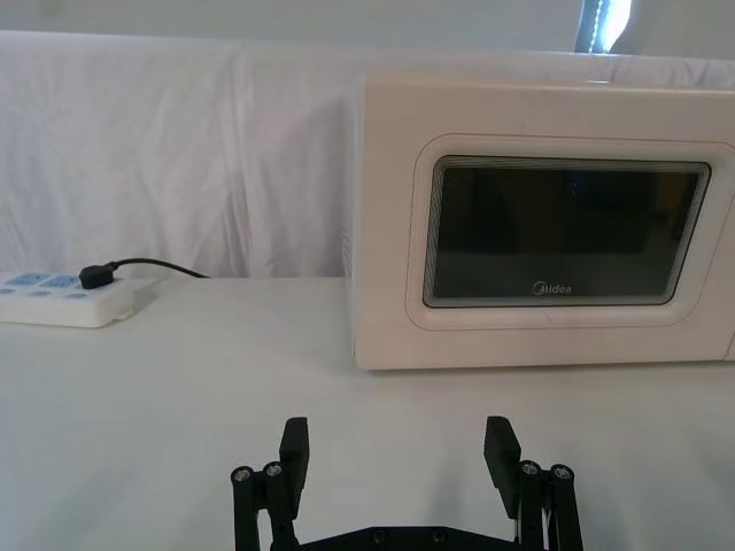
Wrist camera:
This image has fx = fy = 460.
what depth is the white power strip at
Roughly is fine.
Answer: 47 cm
